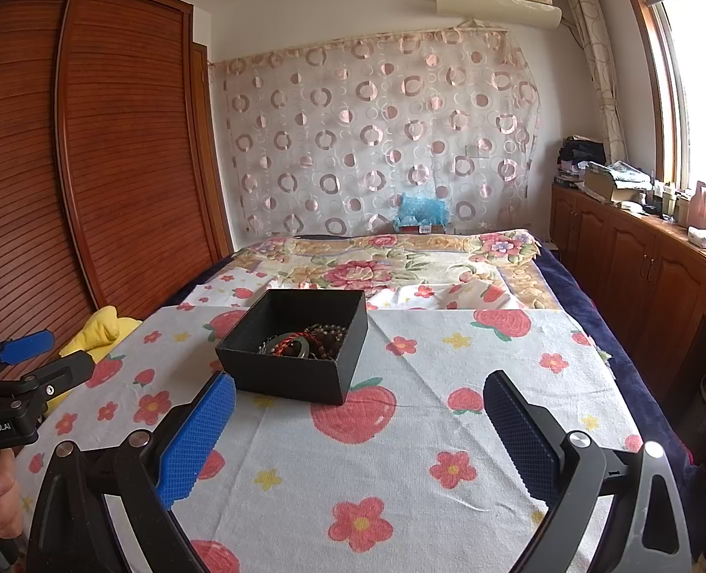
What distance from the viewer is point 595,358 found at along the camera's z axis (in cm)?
26.2

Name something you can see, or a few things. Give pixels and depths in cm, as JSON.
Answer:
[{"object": "wooden wardrobe", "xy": [111, 153], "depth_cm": 73.4}, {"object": "yellow plush toy", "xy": [96, 332], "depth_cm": 52.1}, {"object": "flower-and-strawberry sheet", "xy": [411, 452], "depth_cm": 21.8}, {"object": "black open box", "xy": [294, 347], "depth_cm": 33.0}]

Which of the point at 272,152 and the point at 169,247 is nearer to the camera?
the point at 169,247

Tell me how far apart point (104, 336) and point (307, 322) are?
21.49 inches

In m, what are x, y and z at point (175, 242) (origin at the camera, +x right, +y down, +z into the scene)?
(-0.746, -0.186, 1.130)

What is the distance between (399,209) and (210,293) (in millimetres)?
1491

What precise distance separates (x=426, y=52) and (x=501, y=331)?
205.4cm

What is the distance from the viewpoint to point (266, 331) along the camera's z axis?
372 millimetres

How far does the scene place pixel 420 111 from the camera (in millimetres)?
1781

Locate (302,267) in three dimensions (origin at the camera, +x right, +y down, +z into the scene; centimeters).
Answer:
(-22.1, -8.4, 133.1)

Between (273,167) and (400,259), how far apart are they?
1369mm

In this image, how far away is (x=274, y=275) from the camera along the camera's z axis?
4.043ft

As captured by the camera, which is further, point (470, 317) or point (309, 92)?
point (309, 92)

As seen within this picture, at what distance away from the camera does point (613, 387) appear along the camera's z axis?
0.218 meters

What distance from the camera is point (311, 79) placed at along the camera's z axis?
1778mm

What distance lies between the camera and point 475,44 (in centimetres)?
146.2

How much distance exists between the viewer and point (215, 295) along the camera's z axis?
1.010 meters

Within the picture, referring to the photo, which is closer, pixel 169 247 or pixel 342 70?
pixel 169 247
